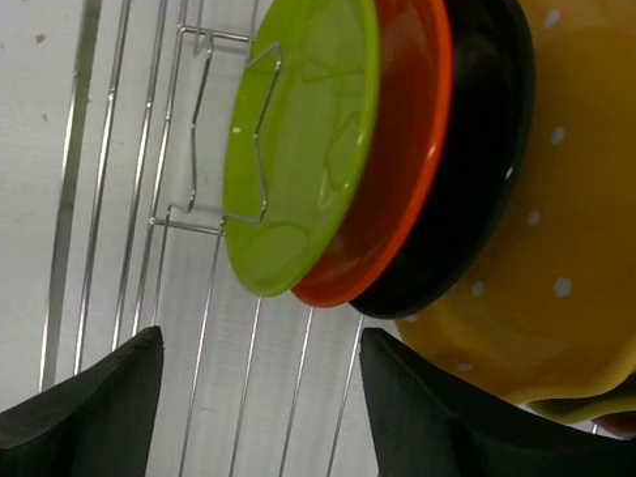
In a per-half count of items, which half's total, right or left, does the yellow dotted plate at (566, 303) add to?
right

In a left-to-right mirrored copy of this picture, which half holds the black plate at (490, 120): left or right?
left

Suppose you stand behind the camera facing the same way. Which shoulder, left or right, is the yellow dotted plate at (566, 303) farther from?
left

